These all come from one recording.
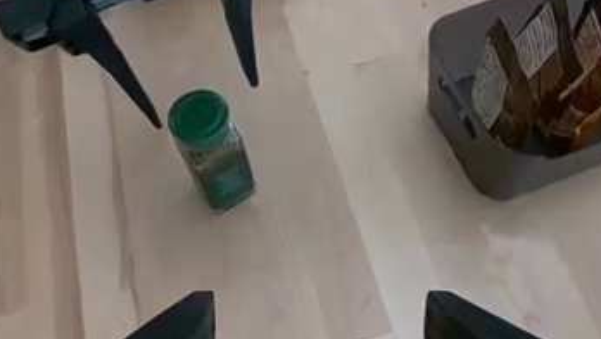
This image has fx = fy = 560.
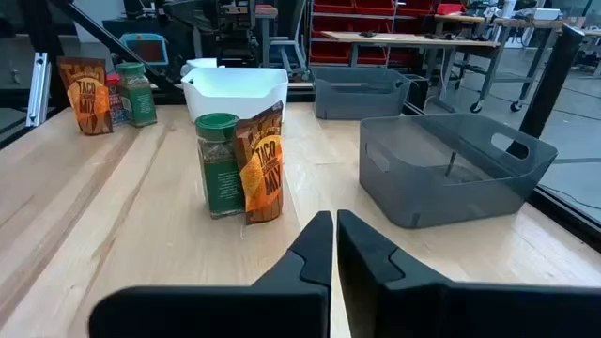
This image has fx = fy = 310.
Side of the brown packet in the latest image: left.
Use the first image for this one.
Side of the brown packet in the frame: right.
